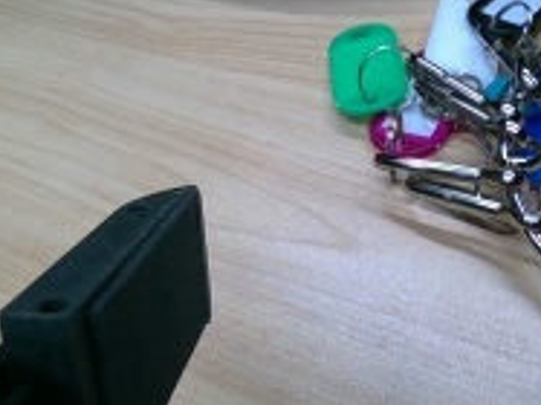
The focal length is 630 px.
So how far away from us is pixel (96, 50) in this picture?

0.232 m

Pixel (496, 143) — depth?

0.138 m

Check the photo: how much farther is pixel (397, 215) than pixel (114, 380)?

0.079 m

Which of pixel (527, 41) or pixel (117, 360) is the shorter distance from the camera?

pixel (117, 360)

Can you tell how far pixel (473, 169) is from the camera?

0.133 m

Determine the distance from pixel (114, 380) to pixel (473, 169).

0.090 m

